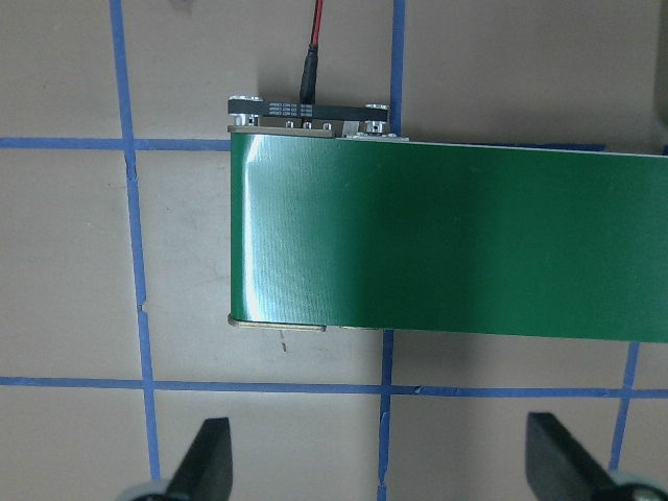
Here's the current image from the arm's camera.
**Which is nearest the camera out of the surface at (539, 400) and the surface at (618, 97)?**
the surface at (618, 97)

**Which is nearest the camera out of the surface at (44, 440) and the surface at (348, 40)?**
the surface at (348, 40)

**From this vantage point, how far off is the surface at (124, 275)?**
46.6 centimetres

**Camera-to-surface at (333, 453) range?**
50.7 centimetres

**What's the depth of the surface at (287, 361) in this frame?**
48.4 centimetres

